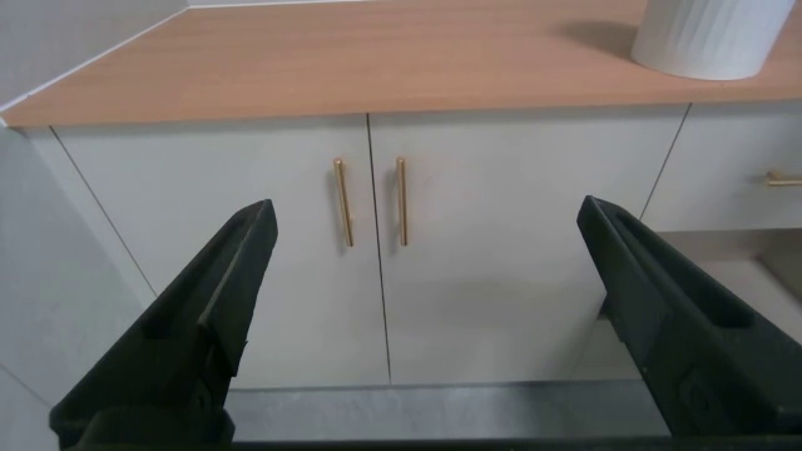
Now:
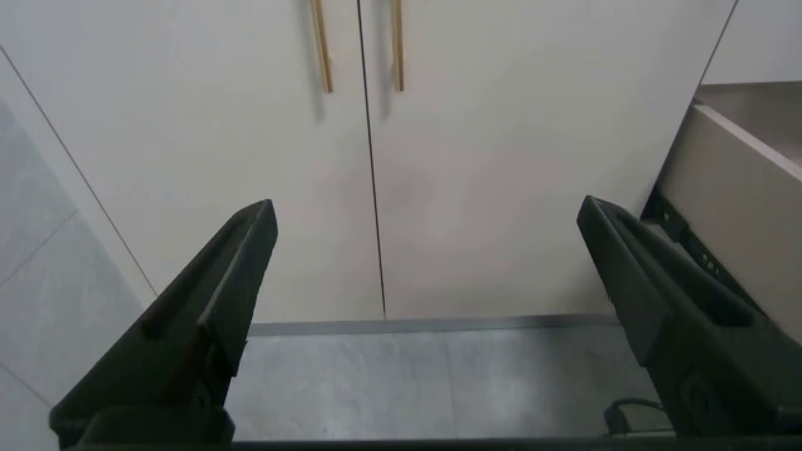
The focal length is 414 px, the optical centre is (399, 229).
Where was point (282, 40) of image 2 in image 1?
[314, 208]
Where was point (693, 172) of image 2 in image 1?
hidden
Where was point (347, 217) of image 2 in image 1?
[360, 316]
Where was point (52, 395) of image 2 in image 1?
out of view
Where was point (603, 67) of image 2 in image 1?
[563, 221]
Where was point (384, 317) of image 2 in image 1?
[388, 381]
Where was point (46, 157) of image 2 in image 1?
[123, 278]
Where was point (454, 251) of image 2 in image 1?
[448, 338]
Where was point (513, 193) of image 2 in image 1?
[495, 300]
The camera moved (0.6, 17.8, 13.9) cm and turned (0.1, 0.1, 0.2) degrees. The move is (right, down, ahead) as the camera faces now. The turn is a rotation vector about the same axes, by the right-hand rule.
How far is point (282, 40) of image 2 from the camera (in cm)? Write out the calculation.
In image 1: (314, 208)
Lens distortion: small
Without the rotation = (314, 208) rotated by (-0.1, -0.1, -0.2) degrees = (313, 209)
Shift in y = 209 − 40 = 169 px
Pixels from centre = 209 − 229 = -20 px
Depth = (focal length × move down − pixels from centre × move ahead) / shift = (414 × 17.8 − (-20) × 13.9) / 169 = (7369.2 − (-278)) / 169 = 7647.2 / 169 = 45.2 cm
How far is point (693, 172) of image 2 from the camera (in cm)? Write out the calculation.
In image 1: hidden, so can't triangulate
Estimated depth ≈ 53.5 cm
